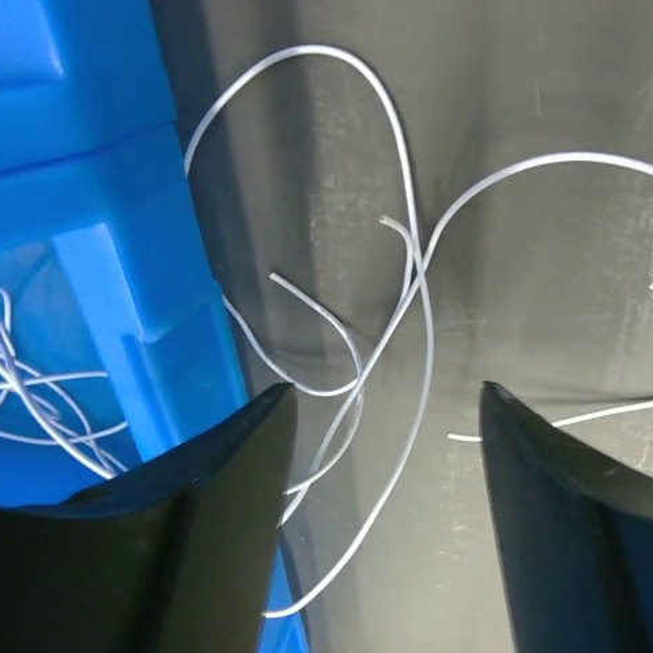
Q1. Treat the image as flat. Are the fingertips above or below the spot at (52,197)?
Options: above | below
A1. below

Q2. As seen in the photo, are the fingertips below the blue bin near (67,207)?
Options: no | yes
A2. yes

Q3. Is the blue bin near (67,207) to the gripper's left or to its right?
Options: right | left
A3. left

